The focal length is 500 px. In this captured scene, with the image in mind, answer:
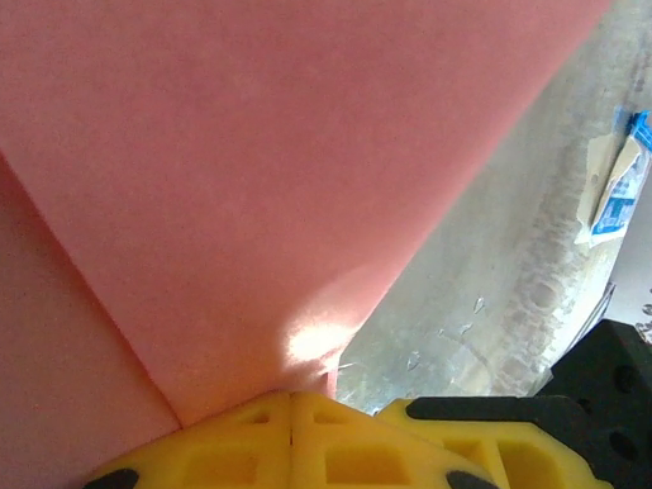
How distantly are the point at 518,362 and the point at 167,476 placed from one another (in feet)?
0.854

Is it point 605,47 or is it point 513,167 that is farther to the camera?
point 605,47

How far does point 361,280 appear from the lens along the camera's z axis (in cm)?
10.2

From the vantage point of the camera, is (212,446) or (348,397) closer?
(212,446)

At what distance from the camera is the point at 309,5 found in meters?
0.065

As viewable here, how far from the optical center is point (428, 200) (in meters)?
0.111

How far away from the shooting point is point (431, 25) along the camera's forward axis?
0.286 feet

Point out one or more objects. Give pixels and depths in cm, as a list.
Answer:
- blue-white scrap (618,188): 32.9 cm
- paper (271,118): 6.7 cm

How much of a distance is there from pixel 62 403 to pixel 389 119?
0.066 m

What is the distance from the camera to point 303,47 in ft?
0.221

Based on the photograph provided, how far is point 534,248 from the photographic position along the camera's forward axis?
0.224 meters

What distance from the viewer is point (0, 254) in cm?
4.5

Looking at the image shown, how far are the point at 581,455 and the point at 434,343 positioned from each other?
57mm

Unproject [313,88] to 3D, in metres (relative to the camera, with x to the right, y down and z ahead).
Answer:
(-0.002, -0.022, 0.071)

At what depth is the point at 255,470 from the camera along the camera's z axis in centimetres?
6.6

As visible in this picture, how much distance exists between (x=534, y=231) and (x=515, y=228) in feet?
0.097

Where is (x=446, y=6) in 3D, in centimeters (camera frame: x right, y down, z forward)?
(2.1, -4.2, 8.9)

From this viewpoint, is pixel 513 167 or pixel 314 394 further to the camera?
pixel 513 167
